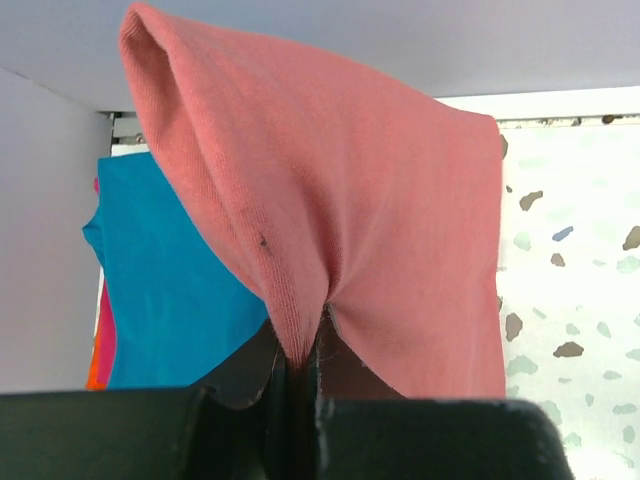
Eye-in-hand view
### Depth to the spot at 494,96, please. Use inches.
11.9 in.

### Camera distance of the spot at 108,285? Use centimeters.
31.7 cm.

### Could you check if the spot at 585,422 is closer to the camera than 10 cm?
No.

